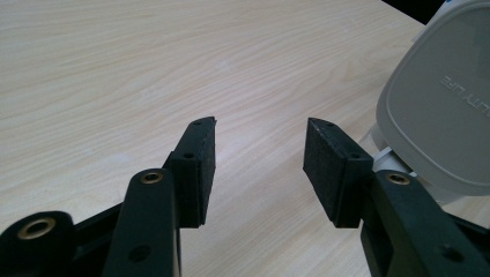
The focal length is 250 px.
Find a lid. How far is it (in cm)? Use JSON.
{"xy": [432, 112], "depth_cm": 12.3}
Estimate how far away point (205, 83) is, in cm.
29.6
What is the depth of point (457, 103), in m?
0.113
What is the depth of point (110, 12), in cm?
35.5
